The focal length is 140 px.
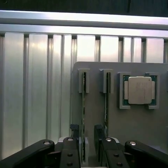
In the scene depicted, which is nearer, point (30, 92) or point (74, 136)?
point (74, 136)

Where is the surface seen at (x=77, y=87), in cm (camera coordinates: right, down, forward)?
(-1.0, 0.6, 22.7)

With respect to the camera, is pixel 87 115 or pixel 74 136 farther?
pixel 87 115

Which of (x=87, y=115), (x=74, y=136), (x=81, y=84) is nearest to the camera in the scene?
(x=74, y=136)

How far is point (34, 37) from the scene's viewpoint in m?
0.227

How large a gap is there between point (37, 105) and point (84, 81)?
3.56 inches

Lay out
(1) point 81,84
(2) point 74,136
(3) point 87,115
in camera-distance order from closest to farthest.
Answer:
(2) point 74,136 → (1) point 81,84 → (3) point 87,115

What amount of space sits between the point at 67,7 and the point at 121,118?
110.2cm

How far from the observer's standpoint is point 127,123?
0.751 feet

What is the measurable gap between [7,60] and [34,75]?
51 mm

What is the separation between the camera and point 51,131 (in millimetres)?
228

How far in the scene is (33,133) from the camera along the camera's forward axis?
22.6cm

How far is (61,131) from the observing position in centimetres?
22.9

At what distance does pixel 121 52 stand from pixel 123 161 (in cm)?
19.4

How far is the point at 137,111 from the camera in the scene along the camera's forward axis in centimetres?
23.0

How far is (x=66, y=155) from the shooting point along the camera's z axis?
0.084 metres

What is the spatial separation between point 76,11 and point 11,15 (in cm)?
98.6

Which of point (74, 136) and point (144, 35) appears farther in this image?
point (144, 35)

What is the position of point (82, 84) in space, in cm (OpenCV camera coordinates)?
(-0.2, 0.1, 20.1)

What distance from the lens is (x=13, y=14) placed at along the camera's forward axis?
0.224 metres

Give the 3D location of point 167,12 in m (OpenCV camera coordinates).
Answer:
(0.692, -0.596, 1.152)

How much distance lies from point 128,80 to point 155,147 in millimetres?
125

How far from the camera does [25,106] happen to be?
0.226 metres
